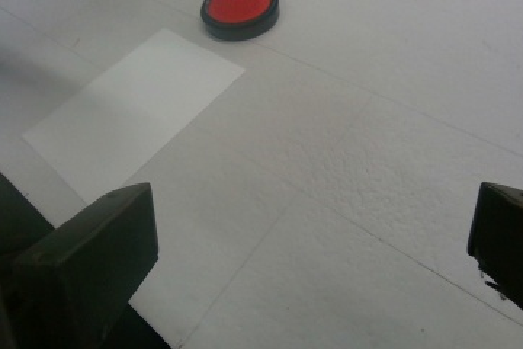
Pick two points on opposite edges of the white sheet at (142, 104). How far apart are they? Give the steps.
True size ≈ 14.7 cm
Opposite edges: (56, 172), (210, 52)
Apparent size = √((210 − 56)² + (172 − 52)²) = 195 px
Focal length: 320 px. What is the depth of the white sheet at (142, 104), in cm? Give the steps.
Depth = focal length × true size ÷ apparent size = 320 × 14.7 ÷ 195 = 24.1 cm
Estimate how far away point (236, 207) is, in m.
0.192
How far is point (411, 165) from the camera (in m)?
0.193
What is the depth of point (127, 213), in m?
0.068
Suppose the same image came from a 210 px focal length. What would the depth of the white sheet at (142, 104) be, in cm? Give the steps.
Depth = focal length × true size ÷ apparent size = 210 × 14.7 ÷ 195 = 15.8 cm
